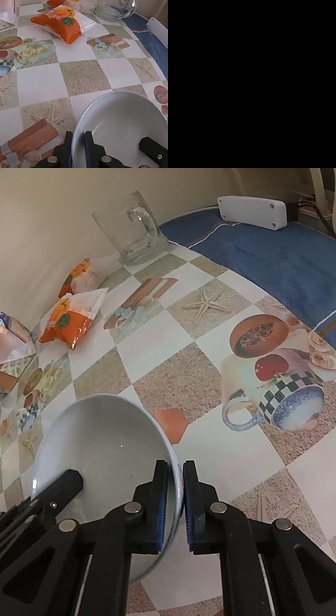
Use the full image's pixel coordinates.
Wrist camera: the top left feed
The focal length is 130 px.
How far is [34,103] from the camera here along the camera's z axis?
0.152 metres

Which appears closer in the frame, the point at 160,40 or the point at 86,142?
the point at 86,142

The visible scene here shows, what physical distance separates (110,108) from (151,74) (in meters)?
0.160

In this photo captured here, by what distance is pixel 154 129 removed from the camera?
0.426 feet

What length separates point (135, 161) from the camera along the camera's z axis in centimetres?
12.2

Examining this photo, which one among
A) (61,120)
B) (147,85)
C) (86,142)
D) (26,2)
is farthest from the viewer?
(26,2)

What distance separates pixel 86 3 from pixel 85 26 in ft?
0.428

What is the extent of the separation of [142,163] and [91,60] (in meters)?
0.174

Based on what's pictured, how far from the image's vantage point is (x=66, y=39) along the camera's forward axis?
20.7cm

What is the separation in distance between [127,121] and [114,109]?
24 millimetres

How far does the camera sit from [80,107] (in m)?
0.163

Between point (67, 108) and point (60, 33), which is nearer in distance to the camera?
point (67, 108)

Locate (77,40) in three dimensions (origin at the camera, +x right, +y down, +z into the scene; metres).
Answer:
(-0.012, -0.084, 0.235)

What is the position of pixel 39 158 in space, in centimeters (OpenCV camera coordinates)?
(-5.0, 8.2, 11.8)

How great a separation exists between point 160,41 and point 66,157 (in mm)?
428

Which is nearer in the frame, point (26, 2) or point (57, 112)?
point (57, 112)

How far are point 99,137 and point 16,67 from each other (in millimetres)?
156

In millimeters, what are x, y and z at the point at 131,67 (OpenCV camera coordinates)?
(90, -34, 231)

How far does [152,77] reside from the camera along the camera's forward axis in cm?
23.4

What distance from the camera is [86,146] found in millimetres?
93

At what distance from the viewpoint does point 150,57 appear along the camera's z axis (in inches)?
10.67

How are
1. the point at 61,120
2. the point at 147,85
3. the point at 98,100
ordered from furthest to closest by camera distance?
1. the point at 147,85
2. the point at 61,120
3. the point at 98,100

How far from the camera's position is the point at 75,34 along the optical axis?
0.217 metres
